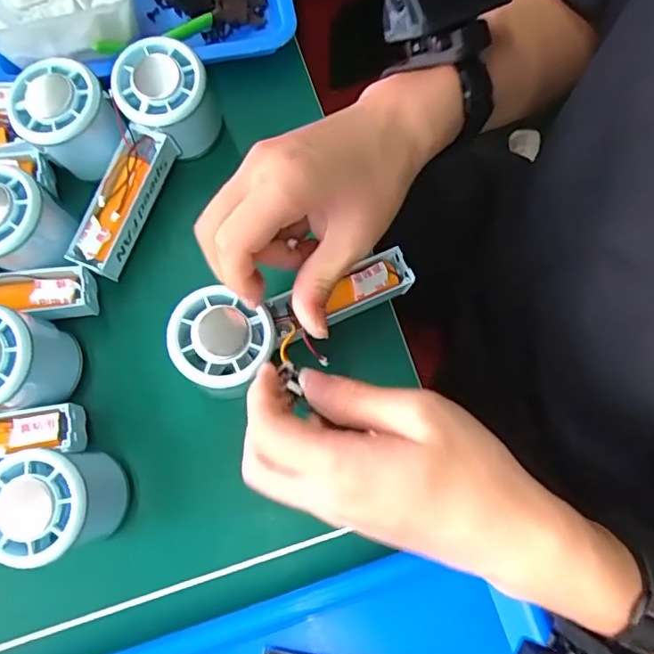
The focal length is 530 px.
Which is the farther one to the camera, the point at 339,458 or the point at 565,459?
the point at 565,459

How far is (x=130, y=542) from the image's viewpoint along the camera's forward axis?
318 millimetres

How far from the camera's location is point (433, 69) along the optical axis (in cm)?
29.7

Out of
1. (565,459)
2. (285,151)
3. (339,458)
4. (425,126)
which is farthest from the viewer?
(565,459)

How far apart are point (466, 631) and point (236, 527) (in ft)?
0.47

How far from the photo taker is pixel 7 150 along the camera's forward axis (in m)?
0.34

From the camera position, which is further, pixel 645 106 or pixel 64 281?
pixel 64 281

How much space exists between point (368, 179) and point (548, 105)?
0.19 m

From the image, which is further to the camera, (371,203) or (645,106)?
(371,203)

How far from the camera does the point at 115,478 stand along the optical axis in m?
0.32

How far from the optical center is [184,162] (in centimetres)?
37.9

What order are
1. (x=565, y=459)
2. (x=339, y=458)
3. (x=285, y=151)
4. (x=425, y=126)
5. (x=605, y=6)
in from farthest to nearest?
(x=565, y=459) > (x=605, y=6) > (x=425, y=126) > (x=285, y=151) > (x=339, y=458)

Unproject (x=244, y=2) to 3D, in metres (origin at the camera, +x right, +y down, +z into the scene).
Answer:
(-0.061, -0.242, 0.397)

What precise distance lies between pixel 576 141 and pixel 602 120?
23 mm

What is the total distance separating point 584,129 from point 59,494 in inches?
12.68

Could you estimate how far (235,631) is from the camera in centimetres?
28.3

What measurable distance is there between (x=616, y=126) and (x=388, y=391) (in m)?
0.16

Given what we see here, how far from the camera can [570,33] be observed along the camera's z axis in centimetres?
33.3

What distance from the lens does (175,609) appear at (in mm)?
313

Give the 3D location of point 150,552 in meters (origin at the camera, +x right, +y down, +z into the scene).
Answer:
(-0.106, 0.136, 0.318)

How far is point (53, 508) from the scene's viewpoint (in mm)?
268

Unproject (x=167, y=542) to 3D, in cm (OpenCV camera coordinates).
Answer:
(-9.7, 13.1, 32.1)

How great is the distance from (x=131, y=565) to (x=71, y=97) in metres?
0.29
